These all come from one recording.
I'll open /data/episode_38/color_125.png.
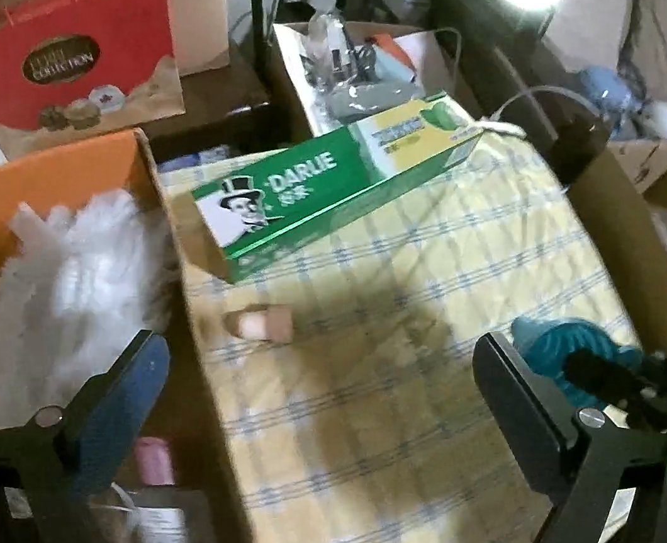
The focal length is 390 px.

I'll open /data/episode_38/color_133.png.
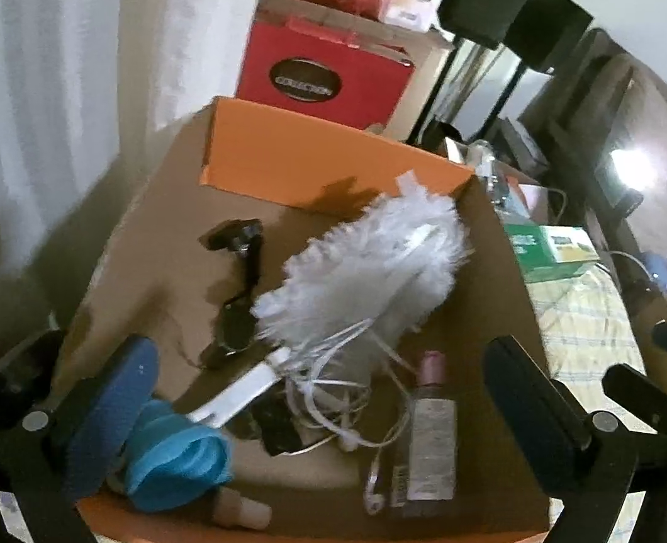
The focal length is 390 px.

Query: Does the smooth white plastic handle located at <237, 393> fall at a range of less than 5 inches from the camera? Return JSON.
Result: {"value": false}
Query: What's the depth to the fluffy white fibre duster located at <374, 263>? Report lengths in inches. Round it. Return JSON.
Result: {"value_in": 10}
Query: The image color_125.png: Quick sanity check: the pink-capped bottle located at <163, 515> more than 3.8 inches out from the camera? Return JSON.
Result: {"value": true}
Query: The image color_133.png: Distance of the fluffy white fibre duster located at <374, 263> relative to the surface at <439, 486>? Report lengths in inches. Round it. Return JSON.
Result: {"value_in": 6}
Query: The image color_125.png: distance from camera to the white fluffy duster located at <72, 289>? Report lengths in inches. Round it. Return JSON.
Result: {"value_in": 6}
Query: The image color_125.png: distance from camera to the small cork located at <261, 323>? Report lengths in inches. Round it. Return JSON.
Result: {"value_in": 9}
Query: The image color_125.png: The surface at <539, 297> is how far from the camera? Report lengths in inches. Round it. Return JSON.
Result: {"value_in": 11}
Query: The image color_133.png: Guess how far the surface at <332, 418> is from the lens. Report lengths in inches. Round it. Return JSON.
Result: {"value_in": 9}
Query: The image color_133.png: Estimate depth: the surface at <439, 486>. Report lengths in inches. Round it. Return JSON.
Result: {"value_in": 8}
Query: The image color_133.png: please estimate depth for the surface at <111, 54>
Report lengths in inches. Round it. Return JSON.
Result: {"value_in": 9}
